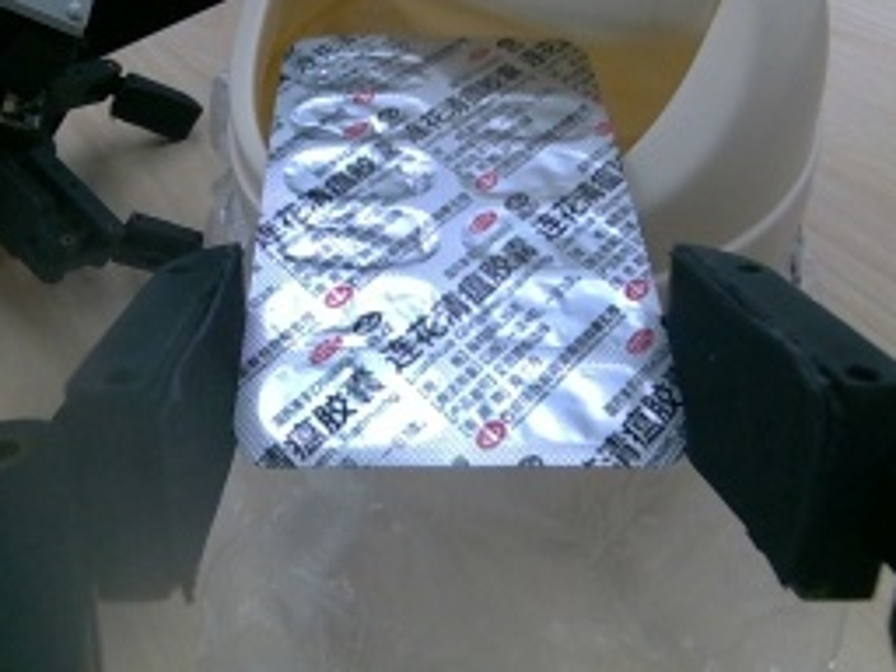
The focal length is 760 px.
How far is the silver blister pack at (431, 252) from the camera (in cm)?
9.3
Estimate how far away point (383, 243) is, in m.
0.09
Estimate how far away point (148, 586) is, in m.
0.07
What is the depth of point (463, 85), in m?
0.11
